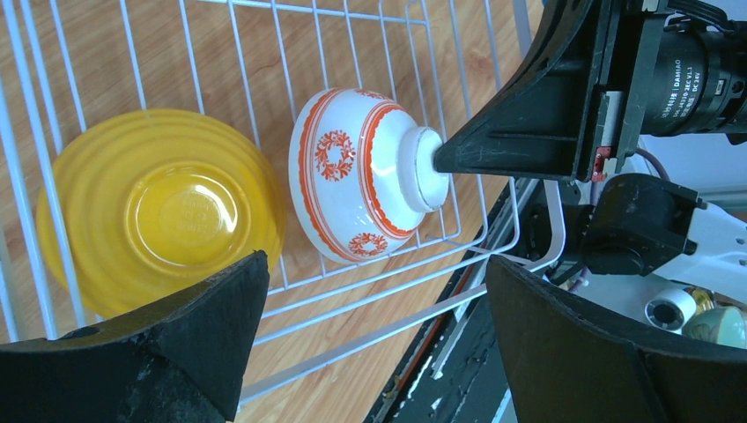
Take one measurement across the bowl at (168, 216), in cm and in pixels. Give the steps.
Actual size ~ 10.7 cm
Edges: (66, 230), (273, 171)
Size in pixels = sqrt((273 - 66)**2 + (230 - 171)**2) = 215 px
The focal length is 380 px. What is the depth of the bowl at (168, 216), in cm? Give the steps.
Distance = focal length * actual size / size in pixels = 380 * 10.7 / 215 = 18.9 cm
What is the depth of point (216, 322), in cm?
9.9
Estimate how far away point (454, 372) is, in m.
0.38
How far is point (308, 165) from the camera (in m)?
0.20
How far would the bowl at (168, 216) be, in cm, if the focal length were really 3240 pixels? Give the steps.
Distance = focal length * actual size / size in pixels = 3240 * 10.7 / 215 = 161.2 cm
